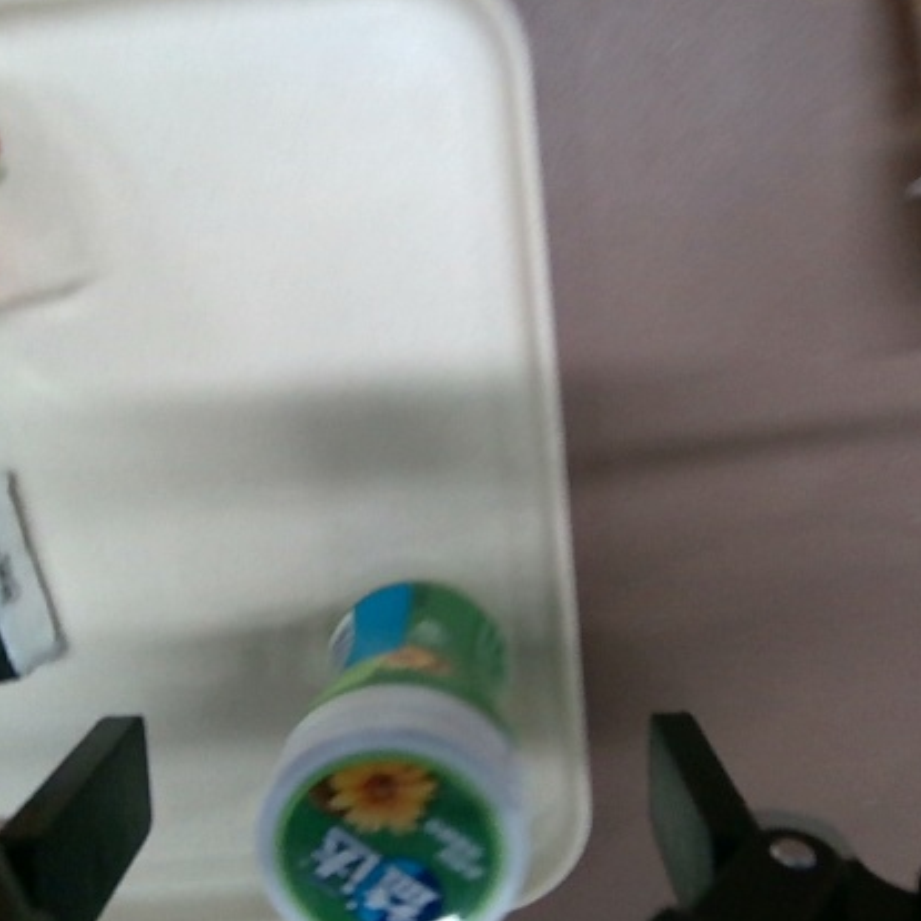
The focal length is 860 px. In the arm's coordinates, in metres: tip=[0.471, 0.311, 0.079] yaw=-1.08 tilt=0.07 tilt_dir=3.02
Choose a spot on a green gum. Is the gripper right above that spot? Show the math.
Green gum: at (391, 797)
Where the gripper would land: (440, 560)
Error right in the image: about -0.005 m
Error up in the image: about -0.020 m
Image right, in the arm's axes = (cos(yaw), sin(yaw)) = (cos(-1.08), sin(-1.08)) = (0.471, -0.882)
Image up, in the arm's axes = (-sin(yaw), cos(yaw)) = (0.882, 0.471)
Move = error right * image right + error up * image up = -0.005 * (0.471, -0.882) + (-0.020) * (0.882, 0.471) = (-0.020, -0.005) m
Goal = tip + move = (0.471, 0.311) + (-0.020, -0.005) = (0.451, 0.306) m
Distance to move = sqrt((-0.020)^2 + (-0.005)^2) = 0.021 m
Lined up (within 0.02 m)? 0.021 >= 0.02, so no
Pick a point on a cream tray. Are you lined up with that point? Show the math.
Cream tray: at (298, 229)
Where the gripper would land: (440, 560)
Error right in the image: about -0.035 m
Error up in the image: about 0.091 m
Image right, in the arm's axes = (cos(yaw), sin(yaw)) = (cos(-1.08), sin(-1.08)) = (0.471, -0.882)
Image up, in the arm's axes = (-sin(yaw), cos(yaw)) = (0.882, 0.471)
Move = error right * image right + error up * image up = -0.035 * (0.471, -0.882) + 0.091 * (0.882, 0.471) = (0.064, 0.074) m
Goal = tip + move = (0.471, 0.311) + (0.064, 0.074) = (0.535, 0.385) m
Distance to move = sqrt(0.064^2 + 0.074^2) = 0.098 m
Lined up (within 0.02 m)? 0.098 >= 0.02, so no
